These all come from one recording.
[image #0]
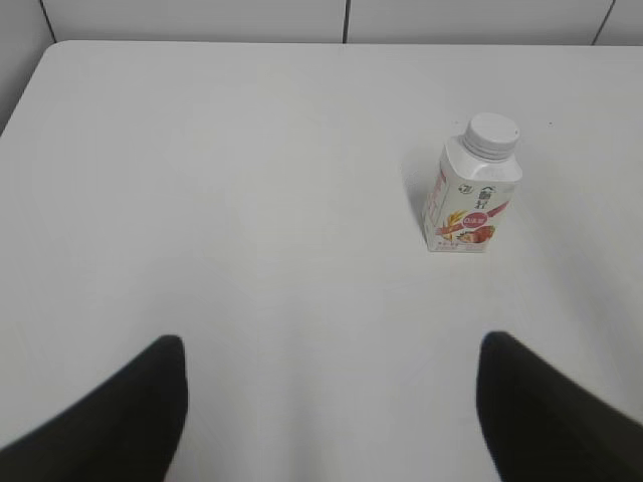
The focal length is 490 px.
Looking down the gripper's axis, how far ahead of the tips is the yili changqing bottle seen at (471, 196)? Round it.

Roughly 0.29 m.

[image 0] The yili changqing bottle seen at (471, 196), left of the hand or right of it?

Easy: right.

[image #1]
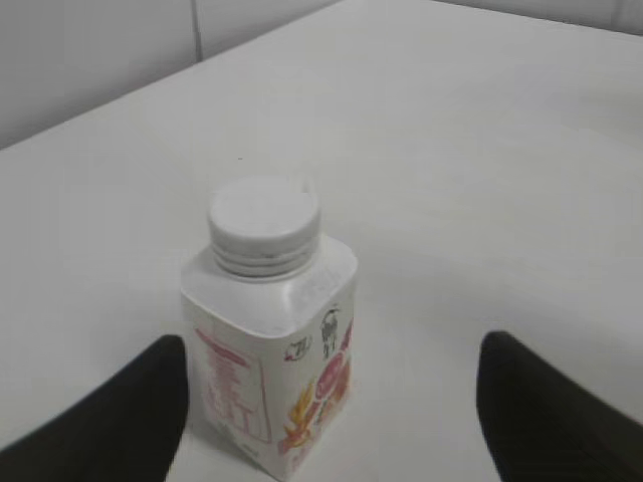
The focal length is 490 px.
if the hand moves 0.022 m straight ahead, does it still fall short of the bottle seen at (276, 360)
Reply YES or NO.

YES

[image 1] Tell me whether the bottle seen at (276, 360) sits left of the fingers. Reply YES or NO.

YES

